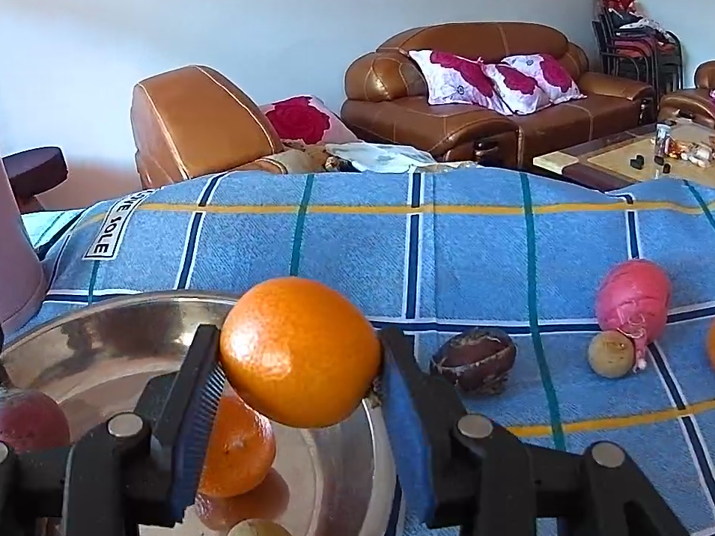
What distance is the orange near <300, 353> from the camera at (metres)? Approximately 0.10m.
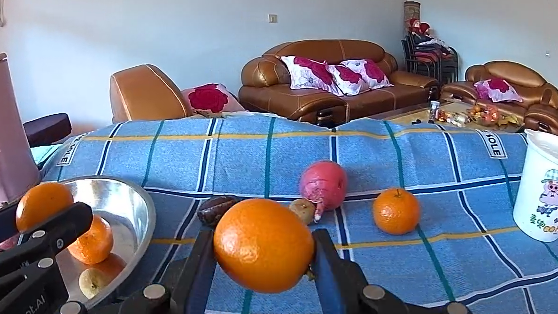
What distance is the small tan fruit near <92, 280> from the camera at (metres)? Approximately 0.18m.
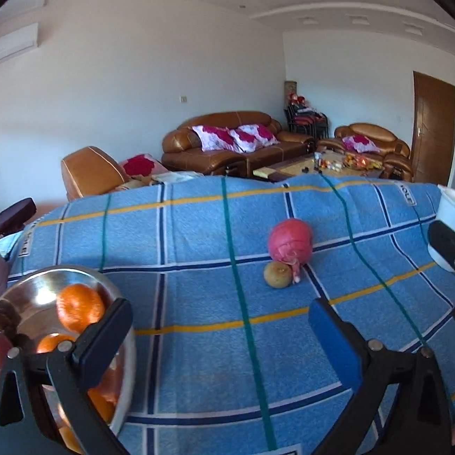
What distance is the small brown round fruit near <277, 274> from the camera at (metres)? Approximately 0.19m.
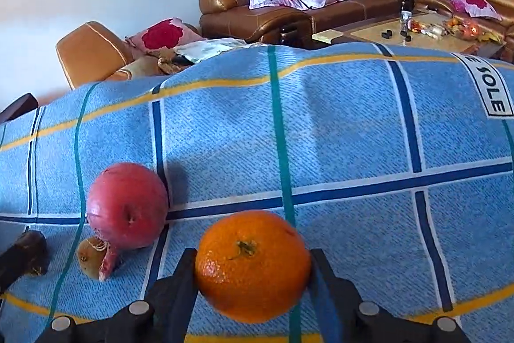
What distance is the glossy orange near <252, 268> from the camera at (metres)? Approximately 0.09m.
